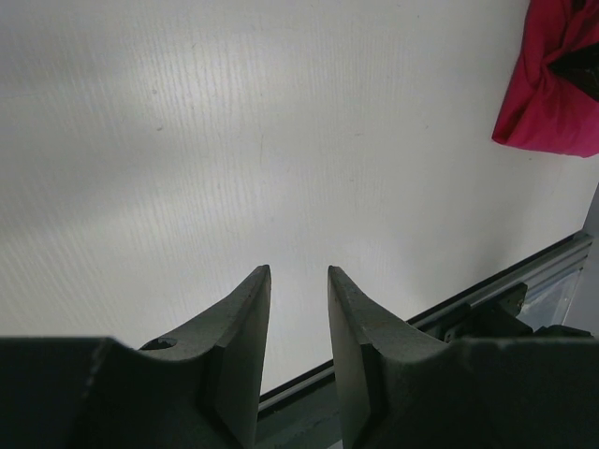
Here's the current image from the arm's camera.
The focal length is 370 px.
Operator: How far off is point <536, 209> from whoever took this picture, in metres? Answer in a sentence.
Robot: From where the picture was taken, point <536, 209> is about 0.537 metres away.
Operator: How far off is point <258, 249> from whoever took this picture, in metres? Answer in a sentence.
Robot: From where the picture was taken, point <258, 249> is about 0.326 metres away.
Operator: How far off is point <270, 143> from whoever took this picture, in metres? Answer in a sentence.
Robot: From where the picture was taken, point <270, 143> is about 0.291 metres away.
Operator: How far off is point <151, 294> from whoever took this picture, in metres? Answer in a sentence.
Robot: From where the picture was taken, point <151, 294> is about 0.294 metres away.
